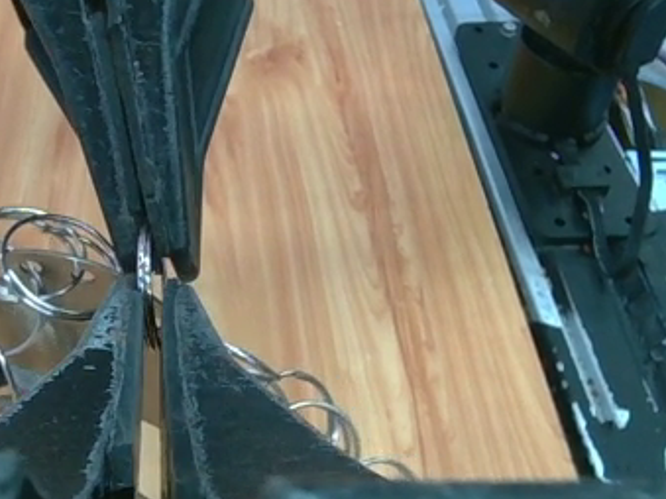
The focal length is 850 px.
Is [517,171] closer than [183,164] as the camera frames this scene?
No

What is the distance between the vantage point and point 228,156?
528mm

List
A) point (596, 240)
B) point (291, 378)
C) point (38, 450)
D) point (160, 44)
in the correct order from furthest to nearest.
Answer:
point (596, 240), point (291, 378), point (160, 44), point (38, 450)

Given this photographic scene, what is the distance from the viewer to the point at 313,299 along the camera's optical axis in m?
0.468

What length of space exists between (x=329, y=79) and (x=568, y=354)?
238mm

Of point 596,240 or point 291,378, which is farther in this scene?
point 596,240

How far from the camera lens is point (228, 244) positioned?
48.3 cm

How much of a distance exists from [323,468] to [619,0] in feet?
1.425

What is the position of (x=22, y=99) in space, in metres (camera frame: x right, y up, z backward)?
(-0.208, 0.101, -0.541)

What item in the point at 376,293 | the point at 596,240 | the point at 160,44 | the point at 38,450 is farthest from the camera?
the point at 596,240

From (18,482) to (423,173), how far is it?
20.20 inches

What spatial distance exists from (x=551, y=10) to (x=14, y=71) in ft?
1.127

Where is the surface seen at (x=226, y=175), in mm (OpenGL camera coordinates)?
(-66, 45, -518)

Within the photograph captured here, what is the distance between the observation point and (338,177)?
527mm

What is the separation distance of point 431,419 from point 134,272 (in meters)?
0.308

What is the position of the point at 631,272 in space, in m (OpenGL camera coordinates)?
(0.156, -0.011, -0.497)

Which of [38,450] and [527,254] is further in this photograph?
[527,254]

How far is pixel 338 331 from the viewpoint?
0.457 m

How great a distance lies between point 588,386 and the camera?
0.457m

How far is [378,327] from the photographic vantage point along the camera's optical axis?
46.1 cm

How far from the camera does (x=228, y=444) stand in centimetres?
8.2

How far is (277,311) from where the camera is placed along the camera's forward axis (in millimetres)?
460

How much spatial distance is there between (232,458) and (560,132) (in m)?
0.501
